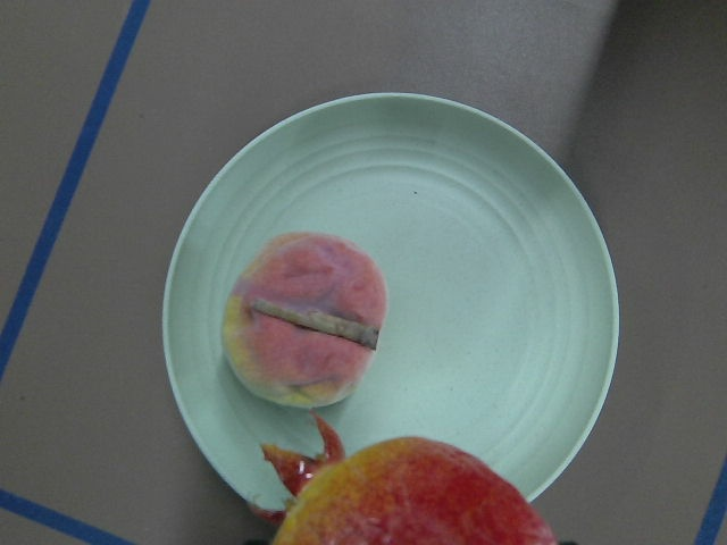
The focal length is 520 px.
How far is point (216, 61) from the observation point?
11.92 inches

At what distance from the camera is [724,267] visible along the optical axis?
291 millimetres

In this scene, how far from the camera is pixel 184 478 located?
0.298 m

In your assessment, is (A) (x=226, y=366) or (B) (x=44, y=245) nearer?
(A) (x=226, y=366)

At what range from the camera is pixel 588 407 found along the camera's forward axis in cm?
26.8

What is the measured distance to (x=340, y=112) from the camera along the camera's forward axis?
274mm

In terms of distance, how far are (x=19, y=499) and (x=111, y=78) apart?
0.817ft

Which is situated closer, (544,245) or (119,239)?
(544,245)

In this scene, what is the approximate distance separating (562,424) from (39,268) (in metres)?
0.304

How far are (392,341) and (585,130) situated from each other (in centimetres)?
16.1

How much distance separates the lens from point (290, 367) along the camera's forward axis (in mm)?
228

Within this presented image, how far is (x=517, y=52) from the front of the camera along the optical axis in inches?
11.71

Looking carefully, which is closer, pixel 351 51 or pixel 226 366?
pixel 226 366

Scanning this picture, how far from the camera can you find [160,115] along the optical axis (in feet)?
0.995

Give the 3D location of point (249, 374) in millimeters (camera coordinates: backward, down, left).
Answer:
(-236, 47, 51)

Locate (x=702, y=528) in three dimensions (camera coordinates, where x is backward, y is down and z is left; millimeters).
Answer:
(-288, 143, -188)

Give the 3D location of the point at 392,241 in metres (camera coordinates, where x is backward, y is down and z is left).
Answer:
(-0.290, -0.016, -0.016)

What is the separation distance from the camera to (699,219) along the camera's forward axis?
0.292 meters

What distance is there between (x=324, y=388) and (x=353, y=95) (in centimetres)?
16.7

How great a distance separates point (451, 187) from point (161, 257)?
0.169 meters

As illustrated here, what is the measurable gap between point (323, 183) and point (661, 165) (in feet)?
0.623
